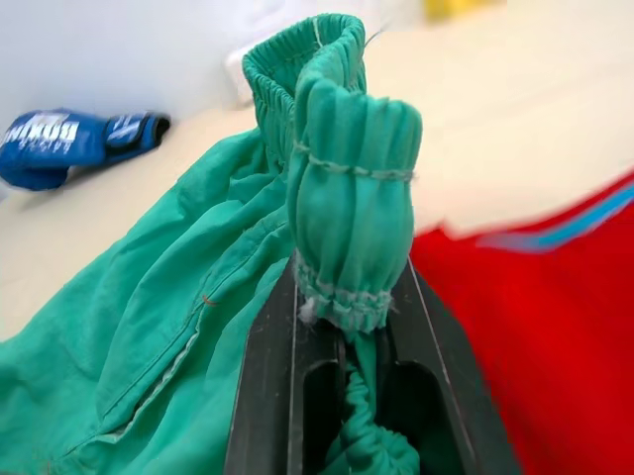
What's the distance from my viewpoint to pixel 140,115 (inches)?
25.7 inches.
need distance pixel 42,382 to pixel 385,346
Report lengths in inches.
7.1 inches.
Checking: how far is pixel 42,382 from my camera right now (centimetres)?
17.1 centimetres.
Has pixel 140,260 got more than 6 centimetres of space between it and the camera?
Yes.
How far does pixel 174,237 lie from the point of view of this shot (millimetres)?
143 millimetres.
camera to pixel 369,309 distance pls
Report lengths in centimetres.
6.1 centimetres.
